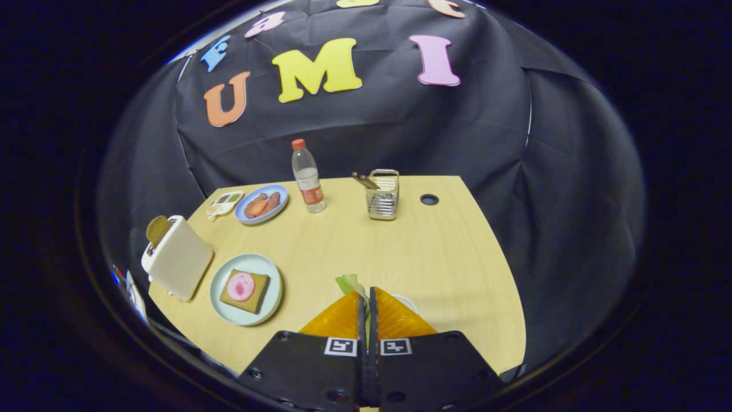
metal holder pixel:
x=384, y=194
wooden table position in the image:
x=412, y=252
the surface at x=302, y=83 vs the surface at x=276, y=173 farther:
the surface at x=276, y=173
